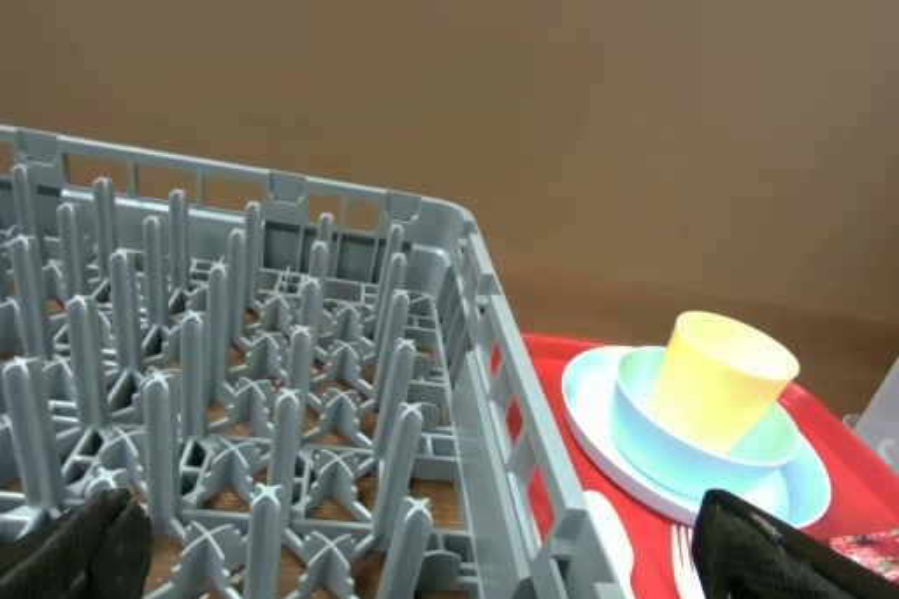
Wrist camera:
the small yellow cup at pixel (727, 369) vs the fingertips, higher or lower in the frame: Higher.
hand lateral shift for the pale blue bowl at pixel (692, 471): Right by 0.165 m.
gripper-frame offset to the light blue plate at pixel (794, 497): Right by 0.244 m, down by 0.196 m, forward by 0.210 m.
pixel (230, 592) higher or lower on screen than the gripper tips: Lower.
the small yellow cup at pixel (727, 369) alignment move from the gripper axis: Right by 0.183 m, down by 0.104 m.
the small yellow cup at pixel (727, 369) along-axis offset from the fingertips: 0.220 m.
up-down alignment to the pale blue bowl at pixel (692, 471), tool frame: Down by 0.164 m.
